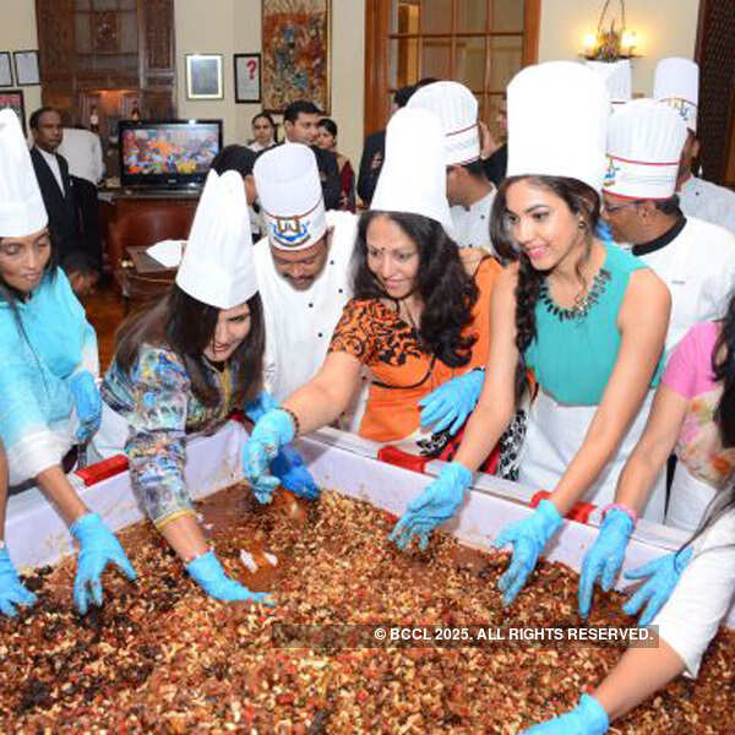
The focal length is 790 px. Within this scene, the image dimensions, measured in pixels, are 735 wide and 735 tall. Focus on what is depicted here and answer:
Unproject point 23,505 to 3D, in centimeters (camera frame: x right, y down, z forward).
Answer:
(-60, 24, 138)

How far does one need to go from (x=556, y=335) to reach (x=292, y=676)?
0.75 metres

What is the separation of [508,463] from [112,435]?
894mm

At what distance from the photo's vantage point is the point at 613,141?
74.8 inches

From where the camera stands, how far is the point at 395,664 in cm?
116

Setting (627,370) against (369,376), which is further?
(369,376)

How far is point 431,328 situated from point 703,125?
4463 mm

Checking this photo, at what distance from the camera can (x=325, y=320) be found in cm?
213

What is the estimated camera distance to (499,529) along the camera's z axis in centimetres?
143

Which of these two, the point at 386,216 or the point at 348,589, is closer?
the point at 348,589

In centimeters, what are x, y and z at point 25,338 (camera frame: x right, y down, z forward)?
(-70, -6, 160)

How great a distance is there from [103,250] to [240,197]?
19.0 feet

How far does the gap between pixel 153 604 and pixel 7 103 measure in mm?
7705

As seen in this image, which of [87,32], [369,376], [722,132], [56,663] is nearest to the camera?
[56,663]

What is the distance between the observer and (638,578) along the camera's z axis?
1.26 metres

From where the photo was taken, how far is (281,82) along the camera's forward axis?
23.1ft

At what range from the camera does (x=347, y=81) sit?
6574 millimetres

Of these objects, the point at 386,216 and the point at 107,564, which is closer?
the point at 107,564

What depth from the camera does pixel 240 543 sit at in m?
1.48

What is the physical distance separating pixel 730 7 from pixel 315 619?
17.8ft

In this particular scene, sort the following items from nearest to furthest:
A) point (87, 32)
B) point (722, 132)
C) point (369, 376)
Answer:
point (369, 376) → point (722, 132) → point (87, 32)

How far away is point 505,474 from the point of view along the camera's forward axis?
67.9 inches

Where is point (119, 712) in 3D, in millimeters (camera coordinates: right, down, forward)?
(-336, 467, 1064)
